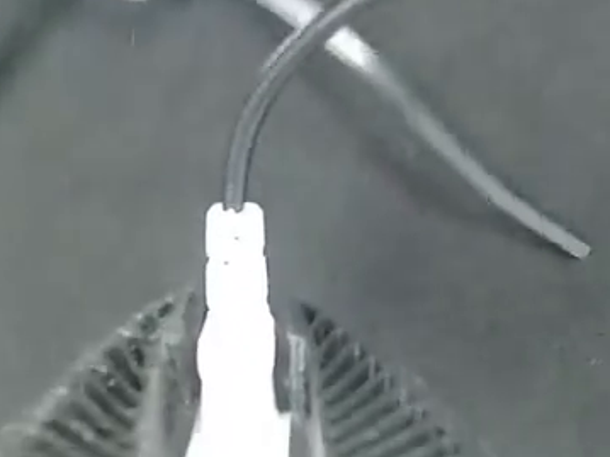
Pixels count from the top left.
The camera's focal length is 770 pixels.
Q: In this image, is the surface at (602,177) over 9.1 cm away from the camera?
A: Yep.
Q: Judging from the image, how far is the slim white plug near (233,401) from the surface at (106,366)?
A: 2.5 cm.
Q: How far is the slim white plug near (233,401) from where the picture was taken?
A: 12.5 cm.
